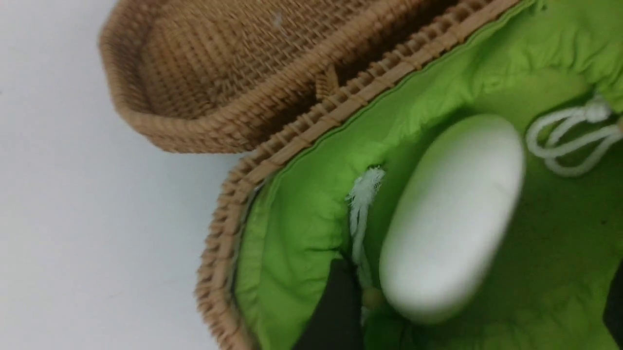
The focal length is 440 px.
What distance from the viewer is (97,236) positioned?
34.7 cm

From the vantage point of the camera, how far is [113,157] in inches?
13.81

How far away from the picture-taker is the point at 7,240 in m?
0.360

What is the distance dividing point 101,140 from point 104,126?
0.038ft

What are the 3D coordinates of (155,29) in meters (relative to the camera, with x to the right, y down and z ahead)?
(-0.112, -0.107, 0.313)

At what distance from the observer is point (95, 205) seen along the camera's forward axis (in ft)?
1.148

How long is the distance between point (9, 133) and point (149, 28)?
0.541 ft

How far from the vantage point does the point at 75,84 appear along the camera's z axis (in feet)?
1.192

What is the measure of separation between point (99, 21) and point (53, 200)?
15.1 cm

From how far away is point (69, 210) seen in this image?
1.159 ft

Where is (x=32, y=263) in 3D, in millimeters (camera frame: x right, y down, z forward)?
(-226, 67, 355)

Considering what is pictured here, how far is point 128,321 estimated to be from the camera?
1.094ft

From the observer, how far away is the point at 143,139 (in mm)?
348

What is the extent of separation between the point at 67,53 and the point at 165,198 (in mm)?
153

